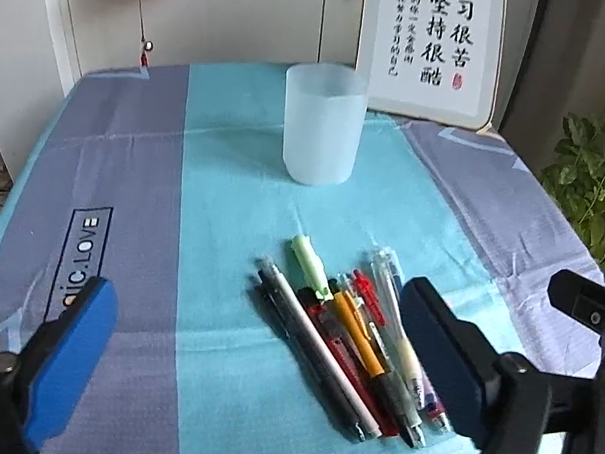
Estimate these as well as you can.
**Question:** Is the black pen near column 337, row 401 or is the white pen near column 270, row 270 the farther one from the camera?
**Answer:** the white pen

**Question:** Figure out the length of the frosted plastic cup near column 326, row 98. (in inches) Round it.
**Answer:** 4 in

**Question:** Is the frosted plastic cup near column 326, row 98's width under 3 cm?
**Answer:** no

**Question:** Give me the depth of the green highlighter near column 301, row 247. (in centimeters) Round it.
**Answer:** 29 cm

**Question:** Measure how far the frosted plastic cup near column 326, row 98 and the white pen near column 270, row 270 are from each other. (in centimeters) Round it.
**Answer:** 14 cm

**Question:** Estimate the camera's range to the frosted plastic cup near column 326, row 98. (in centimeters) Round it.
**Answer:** 30 cm

